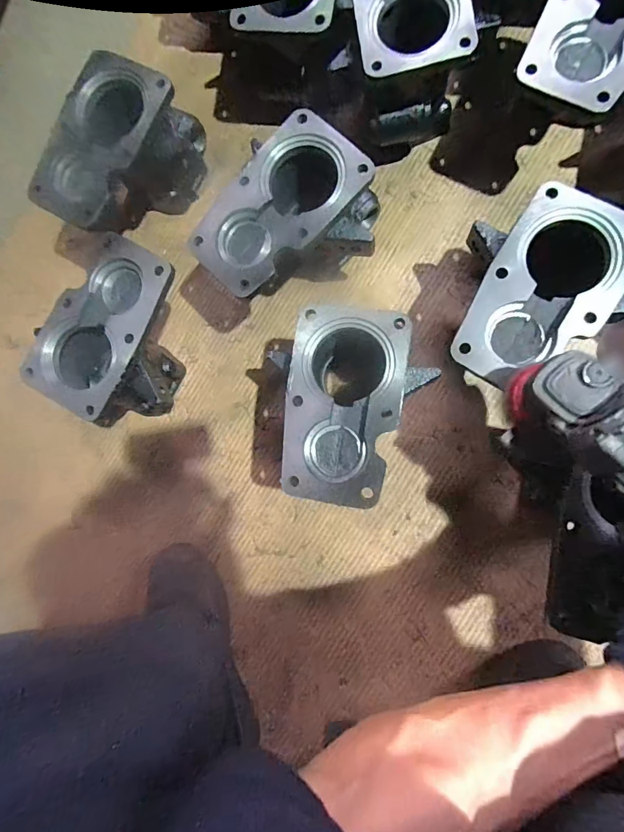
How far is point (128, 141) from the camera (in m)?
0.469
